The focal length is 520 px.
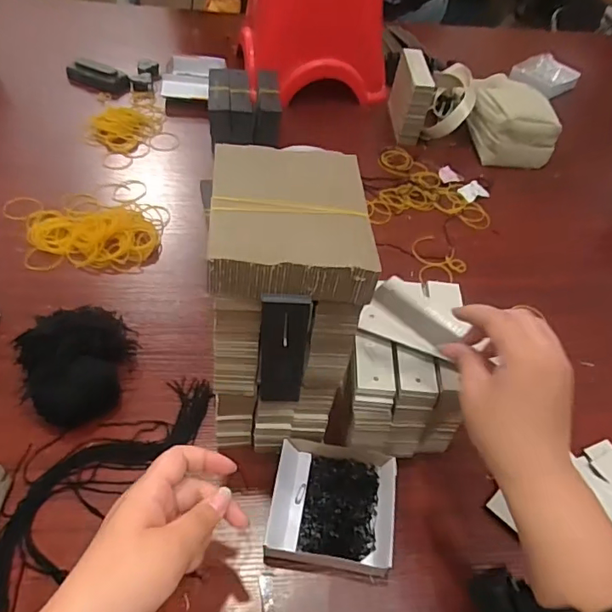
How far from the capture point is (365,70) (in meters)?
0.956

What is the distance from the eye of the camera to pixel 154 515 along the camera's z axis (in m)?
0.311

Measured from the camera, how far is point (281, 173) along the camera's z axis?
0.394 metres

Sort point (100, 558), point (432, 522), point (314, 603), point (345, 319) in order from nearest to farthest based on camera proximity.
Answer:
1. point (100, 558)
2. point (345, 319)
3. point (314, 603)
4. point (432, 522)

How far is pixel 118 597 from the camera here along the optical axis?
11.29 inches

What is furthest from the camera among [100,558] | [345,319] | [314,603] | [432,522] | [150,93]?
[150,93]

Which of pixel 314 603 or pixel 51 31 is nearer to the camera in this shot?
pixel 314 603

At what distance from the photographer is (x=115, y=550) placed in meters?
0.296

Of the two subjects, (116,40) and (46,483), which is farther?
(116,40)

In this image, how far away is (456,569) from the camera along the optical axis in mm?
440

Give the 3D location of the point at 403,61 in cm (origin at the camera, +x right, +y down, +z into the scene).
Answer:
(16.4, -41.1, 86.9)

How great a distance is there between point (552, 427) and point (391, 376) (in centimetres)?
13.8

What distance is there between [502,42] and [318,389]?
1.565 m

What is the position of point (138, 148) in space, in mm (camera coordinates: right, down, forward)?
(-260, -244, 801)

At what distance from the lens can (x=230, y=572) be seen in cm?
42.7

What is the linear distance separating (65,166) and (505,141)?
4.561ft

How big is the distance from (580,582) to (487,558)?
0.137 metres

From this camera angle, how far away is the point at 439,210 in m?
0.761

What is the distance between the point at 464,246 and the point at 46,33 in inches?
56.29

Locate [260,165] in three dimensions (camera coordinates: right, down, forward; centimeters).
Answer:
(-3.5, -10.7, 39.2)

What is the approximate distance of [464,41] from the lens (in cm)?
163.5

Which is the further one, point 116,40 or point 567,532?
point 116,40

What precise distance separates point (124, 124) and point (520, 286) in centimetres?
64.6
